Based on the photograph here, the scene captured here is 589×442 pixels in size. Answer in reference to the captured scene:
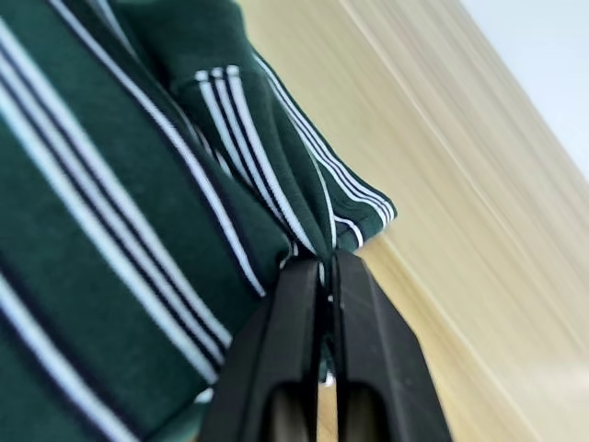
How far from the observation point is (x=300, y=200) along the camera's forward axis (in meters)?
0.095

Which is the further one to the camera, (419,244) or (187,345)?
(419,244)

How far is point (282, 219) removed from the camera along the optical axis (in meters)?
0.093

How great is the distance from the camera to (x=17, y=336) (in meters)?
0.070

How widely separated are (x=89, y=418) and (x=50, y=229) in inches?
2.10

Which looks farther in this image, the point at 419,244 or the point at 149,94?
the point at 419,244

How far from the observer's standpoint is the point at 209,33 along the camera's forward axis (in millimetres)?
101

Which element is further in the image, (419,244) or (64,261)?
(419,244)

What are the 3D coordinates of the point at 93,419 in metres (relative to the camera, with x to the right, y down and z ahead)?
(-0.058, 0.050, 0.077)

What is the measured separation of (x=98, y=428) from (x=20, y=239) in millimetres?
56

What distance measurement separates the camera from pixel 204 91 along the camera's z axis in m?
0.096

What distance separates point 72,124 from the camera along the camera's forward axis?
0.080 m

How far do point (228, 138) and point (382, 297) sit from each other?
7.1cm

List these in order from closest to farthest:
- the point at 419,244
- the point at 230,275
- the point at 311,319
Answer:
1. the point at 311,319
2. the point at 230,275
3. the point at 419,244

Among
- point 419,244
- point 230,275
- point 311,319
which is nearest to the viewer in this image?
point 311,319

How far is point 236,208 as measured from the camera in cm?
8.9

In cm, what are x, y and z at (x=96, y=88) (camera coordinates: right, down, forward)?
(-6.3, -4.5, 8.5)

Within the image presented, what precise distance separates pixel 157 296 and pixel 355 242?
7.9cm

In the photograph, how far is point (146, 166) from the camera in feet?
0.284

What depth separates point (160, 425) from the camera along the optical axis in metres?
0.082

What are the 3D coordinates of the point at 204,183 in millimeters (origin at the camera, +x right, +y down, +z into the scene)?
(-30, -17, 87)

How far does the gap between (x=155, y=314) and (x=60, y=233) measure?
0.113ft

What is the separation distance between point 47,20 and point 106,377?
0.108 m
